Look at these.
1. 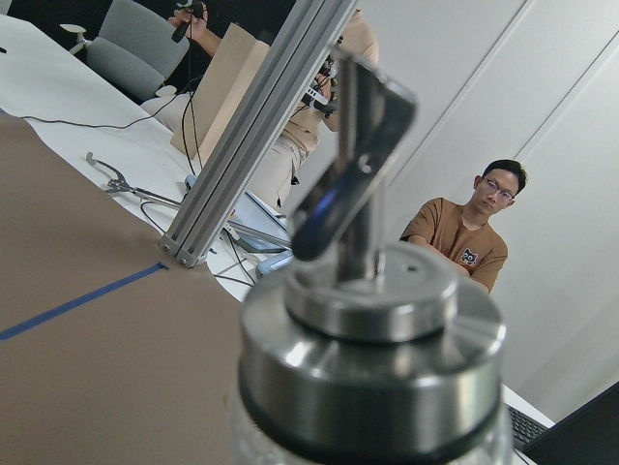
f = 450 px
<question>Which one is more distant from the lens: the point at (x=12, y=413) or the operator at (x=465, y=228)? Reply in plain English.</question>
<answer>The operator at (x=465, y=228) lies farther out.</answer>
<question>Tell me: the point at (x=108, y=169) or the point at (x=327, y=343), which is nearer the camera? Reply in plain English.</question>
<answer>the point at (x=327, y=343)</answer>
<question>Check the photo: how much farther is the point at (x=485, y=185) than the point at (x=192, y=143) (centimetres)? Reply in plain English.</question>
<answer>The point at (x=485, y=185) sits 70 centimetres further back.</answer>
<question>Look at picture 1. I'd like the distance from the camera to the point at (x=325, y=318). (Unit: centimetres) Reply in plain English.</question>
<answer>Roughly 14 centimetres from the viewpoint.</answer>
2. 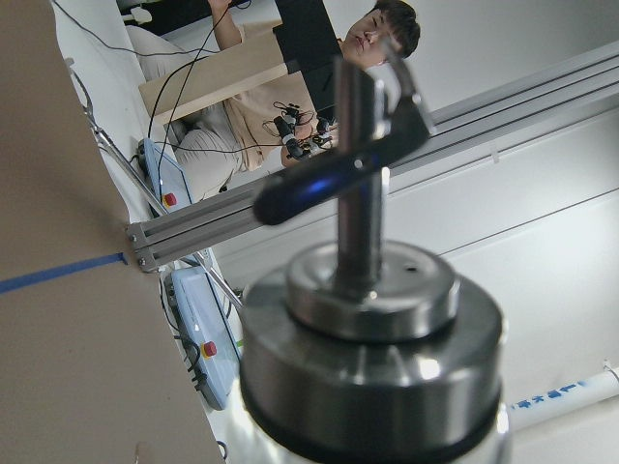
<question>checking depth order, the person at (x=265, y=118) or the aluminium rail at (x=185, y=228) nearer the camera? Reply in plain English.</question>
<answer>The aluminium rail is the nearer one.</answer>
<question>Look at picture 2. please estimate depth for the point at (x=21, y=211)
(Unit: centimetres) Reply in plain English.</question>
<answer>Its depth is about 42 centimetres.</answer>
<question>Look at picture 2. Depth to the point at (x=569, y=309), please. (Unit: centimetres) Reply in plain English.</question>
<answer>Around 249 centimetres.</answer>
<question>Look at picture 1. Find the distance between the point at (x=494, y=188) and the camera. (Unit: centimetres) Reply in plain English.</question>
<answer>Approximately 199 centimetres.</answer>
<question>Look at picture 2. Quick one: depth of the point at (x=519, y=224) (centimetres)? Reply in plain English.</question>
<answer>Around 247 centimetres.</answer>
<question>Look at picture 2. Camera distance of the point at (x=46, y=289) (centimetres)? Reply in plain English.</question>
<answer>The depth is 41 centimetres.</answer>
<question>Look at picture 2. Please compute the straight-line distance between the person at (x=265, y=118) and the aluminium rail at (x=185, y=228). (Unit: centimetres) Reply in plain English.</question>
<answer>It comes to 115 centimetres.</answer>
